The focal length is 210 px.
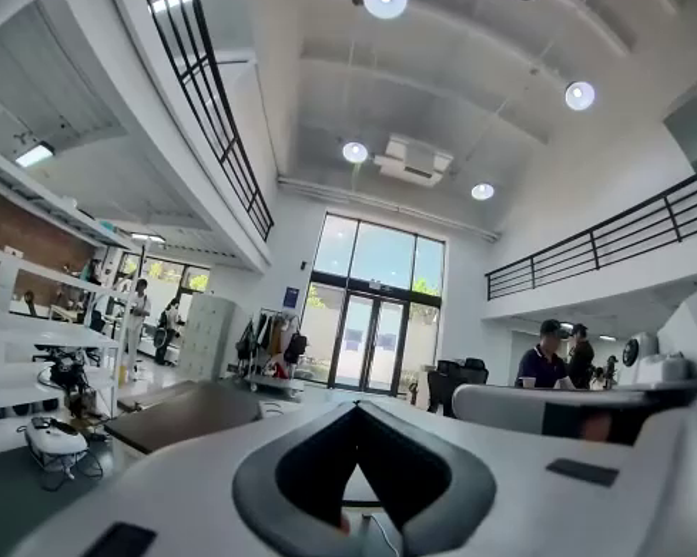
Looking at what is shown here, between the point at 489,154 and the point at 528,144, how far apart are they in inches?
38.70

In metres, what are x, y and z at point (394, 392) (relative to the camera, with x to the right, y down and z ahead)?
(1.123, 2.819, 4.801)

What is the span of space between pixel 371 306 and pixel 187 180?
4.546 m

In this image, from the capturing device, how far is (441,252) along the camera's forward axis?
5.935m

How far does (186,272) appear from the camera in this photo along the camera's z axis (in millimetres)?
4846

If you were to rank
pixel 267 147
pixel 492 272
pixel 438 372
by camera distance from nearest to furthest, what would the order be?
pixel 438 372 → pixel 267 147 → pixel 492 272

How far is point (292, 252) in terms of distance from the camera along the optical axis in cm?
516.1

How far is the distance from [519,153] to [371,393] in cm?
699.7

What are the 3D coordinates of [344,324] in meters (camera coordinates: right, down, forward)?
(-0.110, 1.124, 5.192)

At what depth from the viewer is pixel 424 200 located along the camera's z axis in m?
5.663

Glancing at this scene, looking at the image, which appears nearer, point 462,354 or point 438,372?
point 438,372

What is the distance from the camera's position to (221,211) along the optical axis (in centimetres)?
266.3

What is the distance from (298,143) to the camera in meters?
5.192

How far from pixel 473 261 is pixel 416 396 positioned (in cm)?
405.8

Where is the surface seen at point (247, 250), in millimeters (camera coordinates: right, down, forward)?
(-1840, -535, 3718)

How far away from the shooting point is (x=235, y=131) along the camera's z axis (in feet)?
8.529

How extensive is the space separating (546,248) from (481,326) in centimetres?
261.1

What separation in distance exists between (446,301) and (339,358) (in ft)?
10.223

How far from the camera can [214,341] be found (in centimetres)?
399.8

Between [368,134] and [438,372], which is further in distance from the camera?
[368,134]

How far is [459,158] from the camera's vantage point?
475.1 centimetres

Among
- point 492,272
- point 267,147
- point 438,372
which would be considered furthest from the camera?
point 492,272
